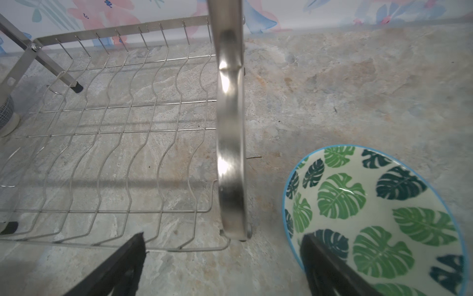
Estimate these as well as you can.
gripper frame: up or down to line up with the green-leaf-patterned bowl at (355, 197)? Move down.
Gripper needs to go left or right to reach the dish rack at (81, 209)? It's left for the dish rack at (81, 209).
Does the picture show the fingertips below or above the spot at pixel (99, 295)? In the picture, the fingertips are above the spot at pixel (99, 295).
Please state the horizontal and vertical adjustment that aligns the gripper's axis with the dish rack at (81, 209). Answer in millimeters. The gripper should go 188 mm left and 81 mm down.
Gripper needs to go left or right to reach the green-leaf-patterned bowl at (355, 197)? It's right for the green-leaf-patterned bowl at (355, 197).
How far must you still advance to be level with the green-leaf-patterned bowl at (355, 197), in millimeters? 70 mm more.
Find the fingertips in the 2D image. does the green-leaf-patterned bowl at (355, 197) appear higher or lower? The green-leaf-patterned bowl at (355, 197) is higher in the 2D image.
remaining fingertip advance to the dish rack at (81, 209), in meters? Roughly 0.104 m.
